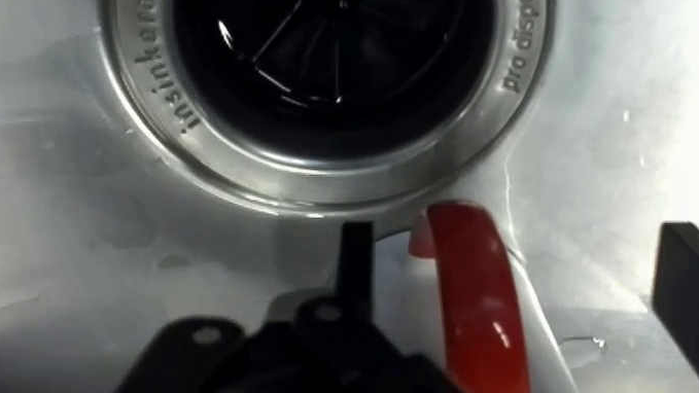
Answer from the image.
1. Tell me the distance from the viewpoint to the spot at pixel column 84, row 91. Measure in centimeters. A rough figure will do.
21 centimeters
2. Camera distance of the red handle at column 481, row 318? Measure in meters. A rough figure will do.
0.15 meters
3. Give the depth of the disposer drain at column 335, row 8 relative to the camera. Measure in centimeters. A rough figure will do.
22 centimeters
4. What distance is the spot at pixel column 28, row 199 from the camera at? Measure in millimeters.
229 millimeters
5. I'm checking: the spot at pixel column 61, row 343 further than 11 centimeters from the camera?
yes
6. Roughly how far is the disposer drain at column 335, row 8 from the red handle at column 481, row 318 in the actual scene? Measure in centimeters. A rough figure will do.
11 centimeters
